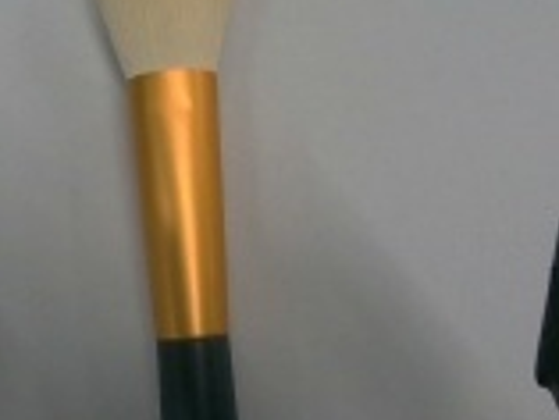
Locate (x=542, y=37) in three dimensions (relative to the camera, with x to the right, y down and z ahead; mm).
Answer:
(49, -32, 153)

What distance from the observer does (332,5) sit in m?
0.149

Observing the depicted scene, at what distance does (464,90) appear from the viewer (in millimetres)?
150

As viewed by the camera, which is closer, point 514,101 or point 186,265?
point 186,265

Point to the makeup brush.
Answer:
(183, 243)

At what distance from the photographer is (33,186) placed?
0.138 m

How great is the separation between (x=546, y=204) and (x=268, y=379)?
60 mm

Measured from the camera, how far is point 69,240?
0.137 metres

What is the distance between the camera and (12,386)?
13.3 centimetres

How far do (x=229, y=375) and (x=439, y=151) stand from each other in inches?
2.23

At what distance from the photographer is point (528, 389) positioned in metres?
0.144

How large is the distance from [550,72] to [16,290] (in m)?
0.107

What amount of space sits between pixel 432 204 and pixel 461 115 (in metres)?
0.018

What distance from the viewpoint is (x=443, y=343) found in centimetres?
14.3

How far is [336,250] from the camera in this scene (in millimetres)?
143

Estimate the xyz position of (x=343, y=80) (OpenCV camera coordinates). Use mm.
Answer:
(11, -24, 147)
